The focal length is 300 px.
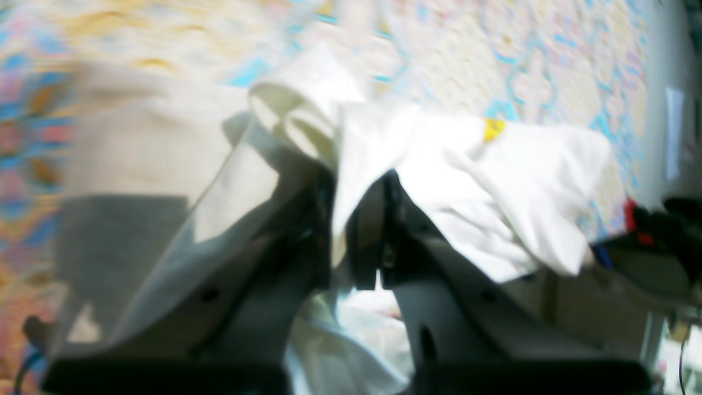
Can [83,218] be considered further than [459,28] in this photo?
No

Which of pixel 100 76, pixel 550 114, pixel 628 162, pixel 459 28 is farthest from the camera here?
pixel 628 162

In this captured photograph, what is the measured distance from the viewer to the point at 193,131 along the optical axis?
0.158 meters

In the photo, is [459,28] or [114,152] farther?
[459,28]

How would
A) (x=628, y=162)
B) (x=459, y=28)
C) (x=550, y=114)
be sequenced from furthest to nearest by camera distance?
(x=628, y=162) > (x=550, y=114) > (x=459, y=28)

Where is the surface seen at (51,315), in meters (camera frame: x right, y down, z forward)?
(-0.151, 0.057, 0.144)

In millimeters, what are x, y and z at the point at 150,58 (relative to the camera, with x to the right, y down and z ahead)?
(-109, -74, 155)

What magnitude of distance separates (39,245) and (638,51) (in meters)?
0.831

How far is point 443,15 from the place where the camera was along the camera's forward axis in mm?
262

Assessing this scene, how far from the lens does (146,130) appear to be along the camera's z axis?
6.19 inches

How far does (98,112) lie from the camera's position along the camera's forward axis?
146 mm

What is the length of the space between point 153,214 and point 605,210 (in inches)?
26.01

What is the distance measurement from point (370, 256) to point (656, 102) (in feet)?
2.813

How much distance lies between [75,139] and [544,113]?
0.446 m

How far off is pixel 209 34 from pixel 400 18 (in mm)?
147

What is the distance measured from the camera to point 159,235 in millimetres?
154

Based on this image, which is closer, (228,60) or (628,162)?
(228,60)

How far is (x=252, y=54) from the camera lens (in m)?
0.182

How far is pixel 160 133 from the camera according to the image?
0.157 m

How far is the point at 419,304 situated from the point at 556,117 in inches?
16.54

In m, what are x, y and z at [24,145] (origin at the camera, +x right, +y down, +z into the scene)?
(-0.152, -0.025, 0.133)

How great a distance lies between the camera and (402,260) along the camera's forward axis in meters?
0.089

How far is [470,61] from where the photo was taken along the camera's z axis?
28.6cm
